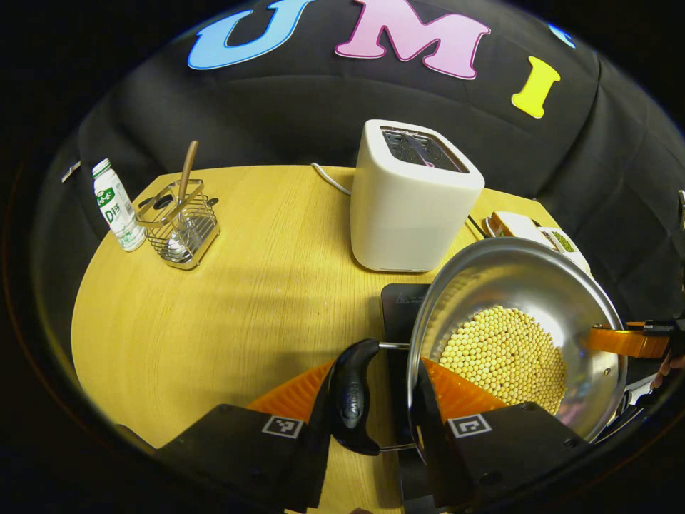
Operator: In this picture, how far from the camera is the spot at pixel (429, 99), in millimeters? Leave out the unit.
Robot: 428
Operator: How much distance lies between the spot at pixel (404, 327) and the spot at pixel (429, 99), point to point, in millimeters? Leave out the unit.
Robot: 603
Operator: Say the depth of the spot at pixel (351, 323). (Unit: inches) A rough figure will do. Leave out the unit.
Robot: 10
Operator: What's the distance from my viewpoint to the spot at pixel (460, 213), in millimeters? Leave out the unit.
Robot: 212
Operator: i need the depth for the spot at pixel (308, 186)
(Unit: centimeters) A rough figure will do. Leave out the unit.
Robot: 45
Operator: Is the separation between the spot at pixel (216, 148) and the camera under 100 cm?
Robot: Yep.
